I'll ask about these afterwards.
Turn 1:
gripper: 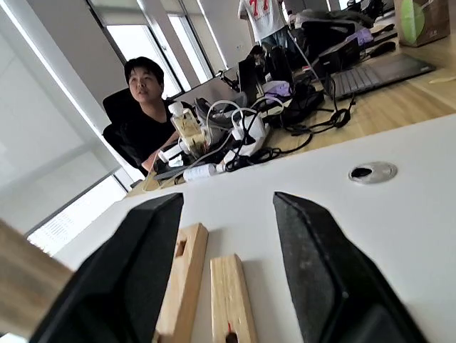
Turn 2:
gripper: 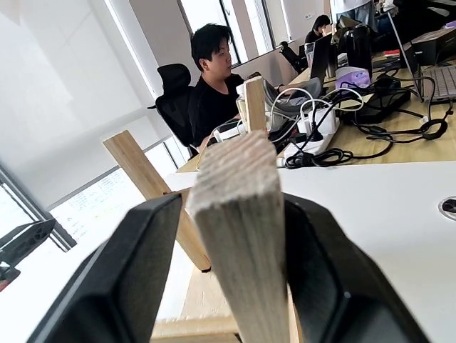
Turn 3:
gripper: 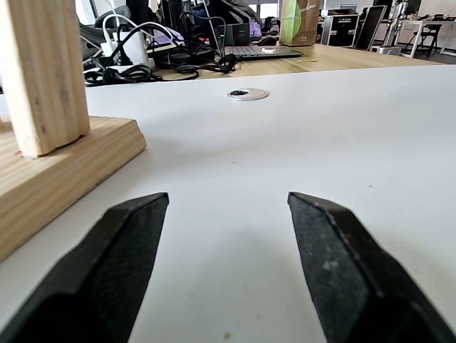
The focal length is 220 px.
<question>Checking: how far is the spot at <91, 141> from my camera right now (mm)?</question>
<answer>149 mm.</answer>
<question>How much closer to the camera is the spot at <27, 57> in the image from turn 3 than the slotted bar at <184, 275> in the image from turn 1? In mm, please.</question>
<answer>151 mm.</answer>
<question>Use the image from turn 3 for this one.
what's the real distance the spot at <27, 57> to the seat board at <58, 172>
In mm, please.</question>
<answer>62 mm.</answer>
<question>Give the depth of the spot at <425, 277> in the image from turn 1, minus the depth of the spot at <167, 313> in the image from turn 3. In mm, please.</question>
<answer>102 mm.</answer>
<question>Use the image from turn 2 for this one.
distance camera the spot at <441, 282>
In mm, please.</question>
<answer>216 mm.</answer>
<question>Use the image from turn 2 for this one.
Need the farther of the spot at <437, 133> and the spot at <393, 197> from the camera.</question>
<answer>The spot at <437, 133>.</answer>
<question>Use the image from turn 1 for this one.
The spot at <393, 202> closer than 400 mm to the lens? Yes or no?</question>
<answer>Yes.</answer>
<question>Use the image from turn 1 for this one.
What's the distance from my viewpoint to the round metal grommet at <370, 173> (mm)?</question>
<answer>312 mm.</answer>
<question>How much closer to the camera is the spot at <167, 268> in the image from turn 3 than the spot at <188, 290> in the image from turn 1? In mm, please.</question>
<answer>158 mm.</answer>
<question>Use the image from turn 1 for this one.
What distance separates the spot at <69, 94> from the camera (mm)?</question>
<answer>1549 mm.</answer>
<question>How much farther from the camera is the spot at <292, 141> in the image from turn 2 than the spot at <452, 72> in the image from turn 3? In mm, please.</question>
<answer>226 mm.</answer>
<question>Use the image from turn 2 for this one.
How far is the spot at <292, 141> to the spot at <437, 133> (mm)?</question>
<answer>295 mm.</answer>
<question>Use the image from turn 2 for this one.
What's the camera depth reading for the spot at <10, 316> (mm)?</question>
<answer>433 mm.</answer>
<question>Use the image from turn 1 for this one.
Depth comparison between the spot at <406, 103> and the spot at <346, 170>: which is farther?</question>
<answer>The spot at <406, 103>.</answer>
